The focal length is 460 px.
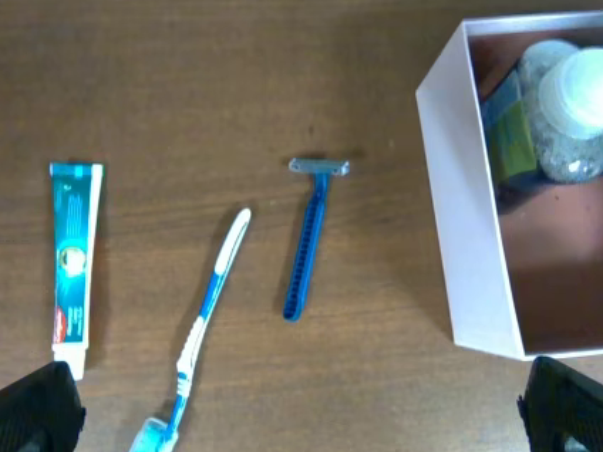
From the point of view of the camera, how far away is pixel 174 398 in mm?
308

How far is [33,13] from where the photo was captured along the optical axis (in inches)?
13.79

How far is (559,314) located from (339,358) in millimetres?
161

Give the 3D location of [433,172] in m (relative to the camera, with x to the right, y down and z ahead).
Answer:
(0.094, -0.038, 0.330)

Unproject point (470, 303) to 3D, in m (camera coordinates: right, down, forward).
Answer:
(0.105, 0.048, 0.288)

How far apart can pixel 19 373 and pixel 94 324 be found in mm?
57

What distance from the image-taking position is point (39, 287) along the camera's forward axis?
316 millimetres

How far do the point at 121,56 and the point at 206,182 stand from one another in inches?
4.70

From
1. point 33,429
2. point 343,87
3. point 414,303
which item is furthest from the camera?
point 343,87

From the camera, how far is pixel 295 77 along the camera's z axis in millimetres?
351

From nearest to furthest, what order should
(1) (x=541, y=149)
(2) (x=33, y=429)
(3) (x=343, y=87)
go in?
(2) (x=33, y=429)
(1) (x=541, y=149)
(3) (x=343, y=87)

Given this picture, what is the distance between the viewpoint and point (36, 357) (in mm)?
308

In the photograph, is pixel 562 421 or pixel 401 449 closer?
pixel 562 421

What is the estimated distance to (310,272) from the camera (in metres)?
0.320

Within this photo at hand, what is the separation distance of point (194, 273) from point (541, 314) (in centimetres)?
24.7

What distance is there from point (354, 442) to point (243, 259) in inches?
5.68

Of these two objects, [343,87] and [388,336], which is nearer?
[388,336]

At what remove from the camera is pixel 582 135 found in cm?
23.0

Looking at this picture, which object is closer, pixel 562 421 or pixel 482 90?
pixel 562 421

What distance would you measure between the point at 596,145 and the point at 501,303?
96mm

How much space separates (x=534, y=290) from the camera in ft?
1.080

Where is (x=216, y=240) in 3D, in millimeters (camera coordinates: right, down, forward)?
(-60, 10, 327)

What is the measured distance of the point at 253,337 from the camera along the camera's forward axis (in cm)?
31.7
